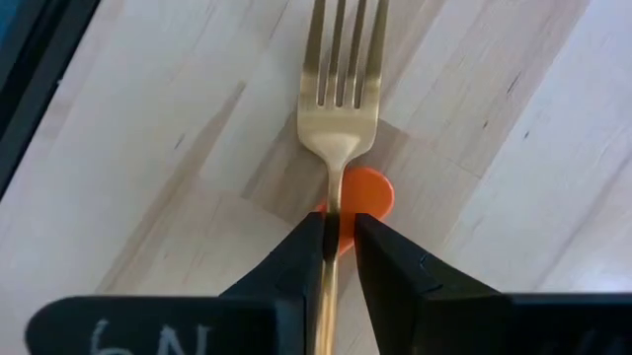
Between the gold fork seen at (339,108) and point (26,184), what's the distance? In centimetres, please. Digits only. 10.6
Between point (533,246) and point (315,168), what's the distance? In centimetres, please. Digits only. 8.4
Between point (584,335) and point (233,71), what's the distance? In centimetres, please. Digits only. 10.2
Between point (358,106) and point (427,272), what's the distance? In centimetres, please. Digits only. 5.7
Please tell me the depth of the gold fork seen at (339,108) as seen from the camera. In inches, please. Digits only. 4.1
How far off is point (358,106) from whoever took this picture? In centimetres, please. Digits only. 10.4
